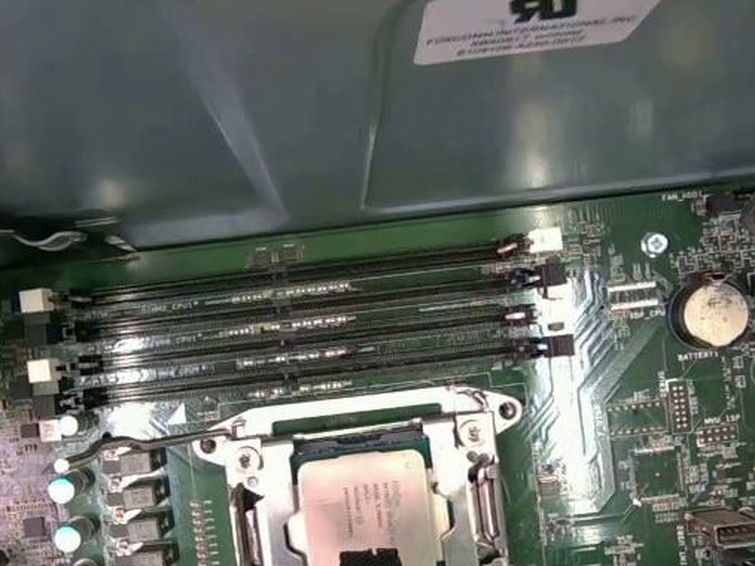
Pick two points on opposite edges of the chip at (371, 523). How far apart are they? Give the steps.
Actual span ~ 4.3 cm
Opposite edges: (290, 533), (432, 516)
Span in pixels = sqrt((432 - 290)**2 + (533 - 516)**2) = 143 px
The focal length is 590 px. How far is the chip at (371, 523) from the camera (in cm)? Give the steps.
Depth = focal length * actual span / span in pixels = 590 * 4.3 / 143 = 17.7 cm
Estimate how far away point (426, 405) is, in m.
0.18
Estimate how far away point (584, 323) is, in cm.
18.5
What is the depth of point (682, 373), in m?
0.18
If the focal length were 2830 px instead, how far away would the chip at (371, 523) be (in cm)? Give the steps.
Depth = focal length * actual span / span in pixels = 2830 * 4.3 / 143 = 85.1 cm
